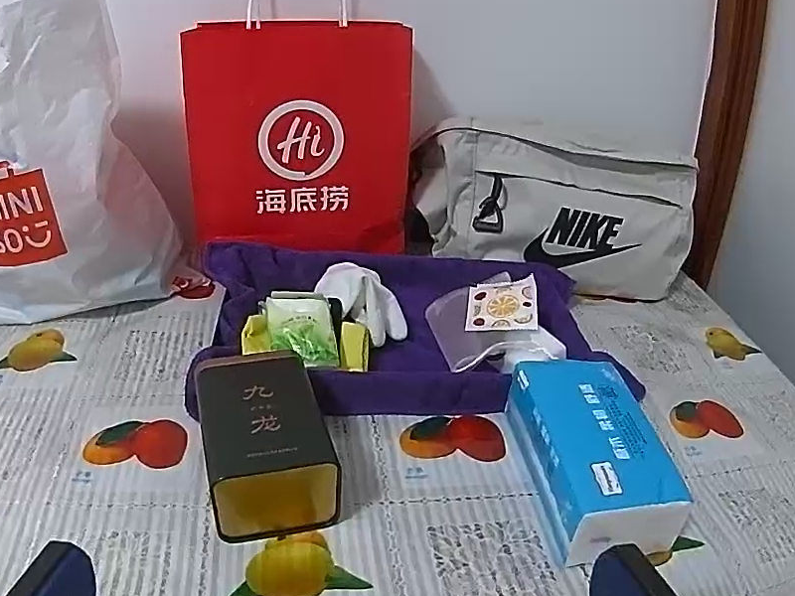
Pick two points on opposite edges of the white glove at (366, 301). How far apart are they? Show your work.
Actual span ≈ 9.5 cm
Edges: (328, 267), (405, 336)
Span in pixels = √((405 − 328)² + (336 − 267)²) = 103 px
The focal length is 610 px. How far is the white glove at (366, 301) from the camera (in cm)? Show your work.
Distance from the camera = focal length × actual span ÷ span in pixels = 610 × 9.5 ÷ 103 = 56.3 cm
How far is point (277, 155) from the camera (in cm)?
58.7
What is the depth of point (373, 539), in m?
0.39
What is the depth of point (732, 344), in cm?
60.6
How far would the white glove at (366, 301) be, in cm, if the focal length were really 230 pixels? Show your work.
Distance from the camera = focal length × actual span ÷ span in pixels = 230 × 9.5 ÷ 103 = 21.2 cm
